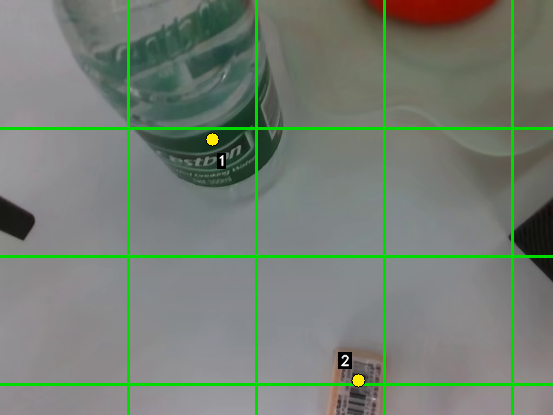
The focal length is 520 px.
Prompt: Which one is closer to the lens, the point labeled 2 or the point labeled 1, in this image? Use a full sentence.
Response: Of the point labeled 2 and the point labeled 1, the lower depth value goes to the point labeled 1.

